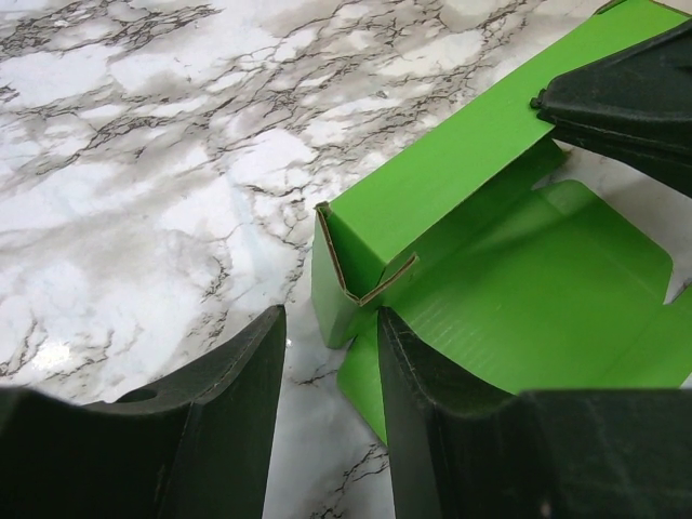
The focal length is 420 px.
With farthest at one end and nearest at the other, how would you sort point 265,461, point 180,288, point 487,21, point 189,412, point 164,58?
1. point 487,21
2. point 164,58
3. point 180,288
4. point 265,461
5. point 189,412

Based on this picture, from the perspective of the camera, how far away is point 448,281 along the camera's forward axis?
0.626ft

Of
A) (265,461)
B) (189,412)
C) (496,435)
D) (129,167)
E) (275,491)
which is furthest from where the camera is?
(129,167)

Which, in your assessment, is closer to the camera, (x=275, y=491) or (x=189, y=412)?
(x=189, y=412)

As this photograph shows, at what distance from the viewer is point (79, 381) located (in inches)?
6.53

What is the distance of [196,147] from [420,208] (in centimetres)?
14.8

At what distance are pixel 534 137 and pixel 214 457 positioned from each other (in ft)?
0.388

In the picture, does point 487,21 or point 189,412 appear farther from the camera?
point 487,21

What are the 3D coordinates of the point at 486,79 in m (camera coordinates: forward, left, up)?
(0.247, -0.081, 0.109)

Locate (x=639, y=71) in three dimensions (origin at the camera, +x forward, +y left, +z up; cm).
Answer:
(12.1, -8.4, 5.6)

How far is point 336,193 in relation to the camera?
0.208 meters

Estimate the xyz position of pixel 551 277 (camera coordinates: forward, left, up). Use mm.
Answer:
(194, -94, -6)

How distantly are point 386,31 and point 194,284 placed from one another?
19.3cm

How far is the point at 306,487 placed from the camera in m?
0.155

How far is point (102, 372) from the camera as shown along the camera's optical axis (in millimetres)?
168

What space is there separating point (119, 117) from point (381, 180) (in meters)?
0.175

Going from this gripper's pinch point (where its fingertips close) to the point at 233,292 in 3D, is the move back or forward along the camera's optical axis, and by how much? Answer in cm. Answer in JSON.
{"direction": "forward", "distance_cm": 3.5}

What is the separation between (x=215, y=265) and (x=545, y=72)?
0.486 ft

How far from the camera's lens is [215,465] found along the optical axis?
71 millimetres

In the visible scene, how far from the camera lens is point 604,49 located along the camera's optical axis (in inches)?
5.55

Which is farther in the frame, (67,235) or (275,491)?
(67,235)

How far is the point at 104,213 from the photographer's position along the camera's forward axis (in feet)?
0.646

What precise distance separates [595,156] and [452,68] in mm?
95

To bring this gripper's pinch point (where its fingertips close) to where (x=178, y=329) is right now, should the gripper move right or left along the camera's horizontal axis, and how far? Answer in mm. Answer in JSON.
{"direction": "left", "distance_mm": 65}

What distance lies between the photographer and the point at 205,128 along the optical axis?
221 mm

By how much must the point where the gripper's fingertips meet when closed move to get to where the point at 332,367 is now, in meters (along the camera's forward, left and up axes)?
(0.024, 0.000, -0.023)

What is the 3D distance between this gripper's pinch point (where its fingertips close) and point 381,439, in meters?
0.054
